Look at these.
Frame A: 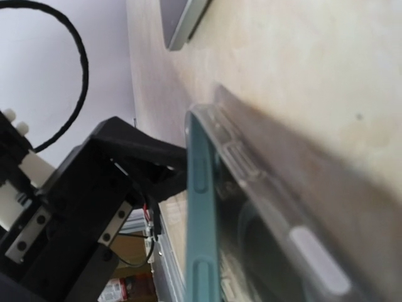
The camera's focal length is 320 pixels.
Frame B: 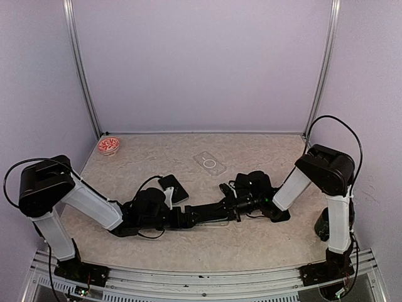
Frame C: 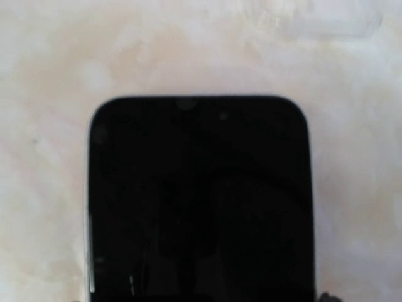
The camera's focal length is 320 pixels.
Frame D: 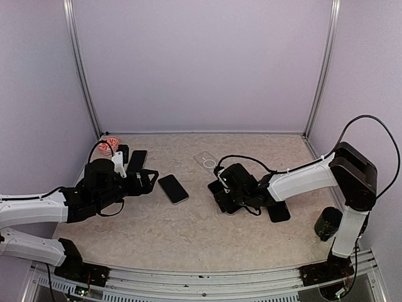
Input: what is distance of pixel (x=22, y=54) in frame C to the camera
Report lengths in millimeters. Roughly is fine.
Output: about 137mm
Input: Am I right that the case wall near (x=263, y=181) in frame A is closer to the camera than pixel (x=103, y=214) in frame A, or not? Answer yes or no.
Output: yes
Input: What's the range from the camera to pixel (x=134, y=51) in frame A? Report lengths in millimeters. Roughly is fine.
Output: about 503mm
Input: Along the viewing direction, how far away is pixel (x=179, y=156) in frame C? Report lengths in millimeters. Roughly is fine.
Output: about 92mm
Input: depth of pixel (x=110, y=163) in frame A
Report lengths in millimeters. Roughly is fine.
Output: about 214mm
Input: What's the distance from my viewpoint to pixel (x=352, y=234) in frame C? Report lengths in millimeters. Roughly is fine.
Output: about 133mm
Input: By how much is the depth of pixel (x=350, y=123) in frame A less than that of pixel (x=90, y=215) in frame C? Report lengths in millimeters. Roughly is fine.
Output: 29mm
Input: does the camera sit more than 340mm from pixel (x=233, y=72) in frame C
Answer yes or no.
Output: no
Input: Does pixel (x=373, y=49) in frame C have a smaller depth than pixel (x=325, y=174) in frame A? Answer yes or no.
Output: no
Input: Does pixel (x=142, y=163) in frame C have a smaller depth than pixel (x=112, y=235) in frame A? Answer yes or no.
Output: yes
